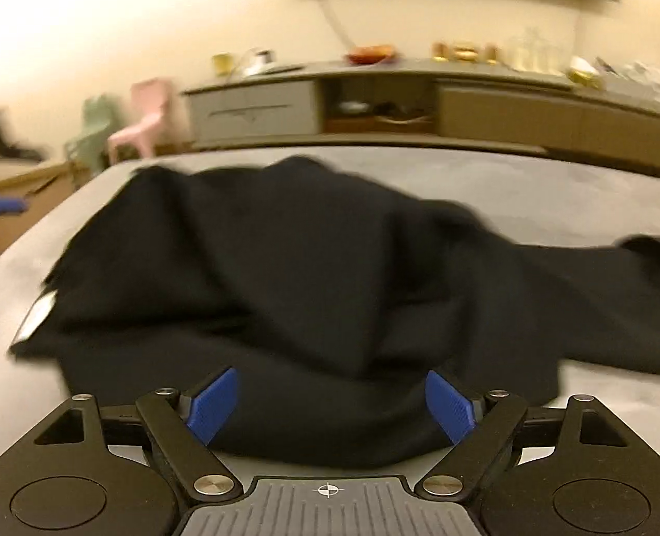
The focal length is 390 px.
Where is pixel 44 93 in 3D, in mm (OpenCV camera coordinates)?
(-2130, -1375, 2133)

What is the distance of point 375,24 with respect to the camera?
1.564 metres

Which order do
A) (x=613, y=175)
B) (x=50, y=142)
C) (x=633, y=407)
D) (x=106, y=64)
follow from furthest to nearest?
(x=50, y=142) → (x=106, y=64) → (x=613, y=175) → (x=633, y=407)

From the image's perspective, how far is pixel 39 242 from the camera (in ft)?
1.631

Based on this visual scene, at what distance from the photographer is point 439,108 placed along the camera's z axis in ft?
4.568

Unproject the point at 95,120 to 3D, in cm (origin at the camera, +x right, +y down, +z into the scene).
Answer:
(-160.0, -105.2, 219.5)

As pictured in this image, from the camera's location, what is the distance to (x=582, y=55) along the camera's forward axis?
1.353 metres

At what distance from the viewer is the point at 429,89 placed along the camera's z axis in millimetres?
1554

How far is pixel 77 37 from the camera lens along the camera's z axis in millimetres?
1834

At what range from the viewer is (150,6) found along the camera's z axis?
1689 mm

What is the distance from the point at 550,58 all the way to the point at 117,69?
2.396m

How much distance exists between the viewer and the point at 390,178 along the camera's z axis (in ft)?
1.510

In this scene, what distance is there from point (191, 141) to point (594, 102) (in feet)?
7.078

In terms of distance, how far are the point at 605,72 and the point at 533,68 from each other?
0.397 m

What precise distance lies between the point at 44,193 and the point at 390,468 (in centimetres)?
314.4

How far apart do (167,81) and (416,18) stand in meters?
1.434

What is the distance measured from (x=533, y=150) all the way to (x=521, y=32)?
0.614 meters

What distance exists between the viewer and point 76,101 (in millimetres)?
2160

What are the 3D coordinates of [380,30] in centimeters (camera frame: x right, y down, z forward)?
(23.2, -111.7, 157.6)

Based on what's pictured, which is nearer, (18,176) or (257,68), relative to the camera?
(257,68)

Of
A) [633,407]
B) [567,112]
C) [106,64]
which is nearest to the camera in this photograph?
[633,407]

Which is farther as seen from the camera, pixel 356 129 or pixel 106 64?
pixel 106 64

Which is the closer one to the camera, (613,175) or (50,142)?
(613,175)
